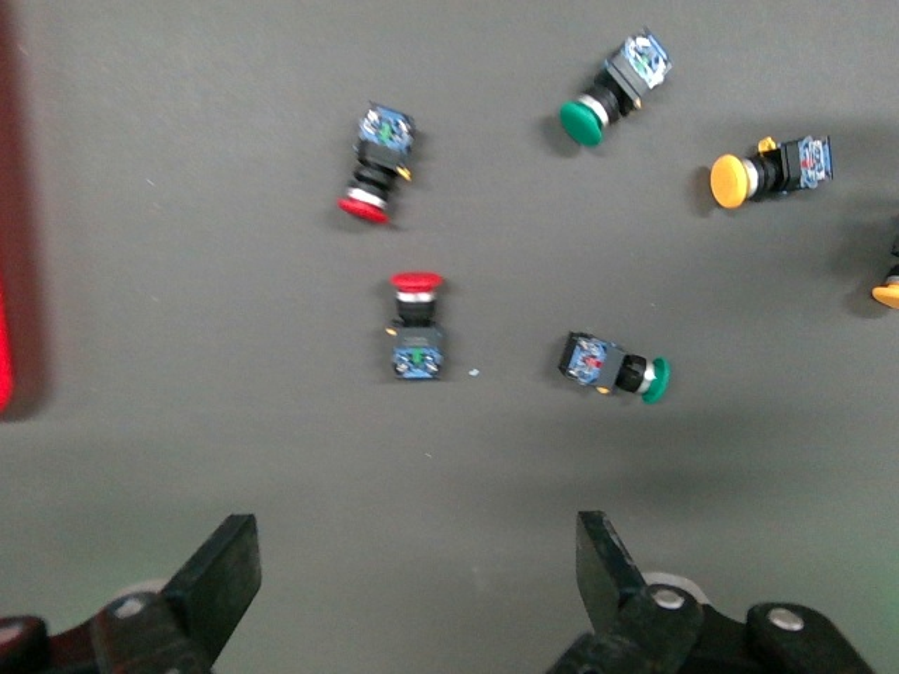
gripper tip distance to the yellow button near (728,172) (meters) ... 0.370
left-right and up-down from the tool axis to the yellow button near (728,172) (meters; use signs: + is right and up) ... 0.213, 0.167
